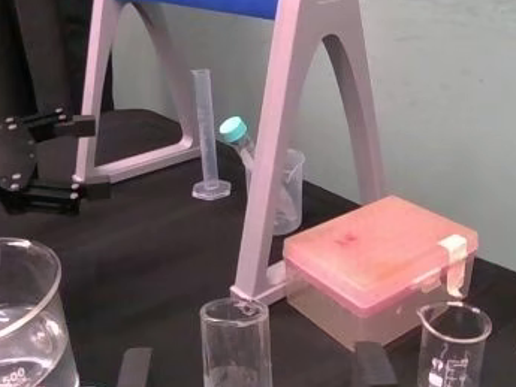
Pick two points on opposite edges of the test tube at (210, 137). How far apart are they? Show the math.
Physical size ~ 13.0 cm
Edges: (210, 75), (210, 199)
Size in pixels = 199 - 75 = 124 px
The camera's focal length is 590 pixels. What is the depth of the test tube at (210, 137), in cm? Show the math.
Distance = focal length * physical size / size in pixels = 590 * 13.0 / 124 = 61.9 cm
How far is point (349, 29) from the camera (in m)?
0.416
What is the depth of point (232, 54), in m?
1.138
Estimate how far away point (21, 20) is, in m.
0.960
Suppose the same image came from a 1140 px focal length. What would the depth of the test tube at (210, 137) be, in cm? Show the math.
Distance = focal length * physical size / size in pixels = 1140 * 13.0 / 124 = 119.5 cm
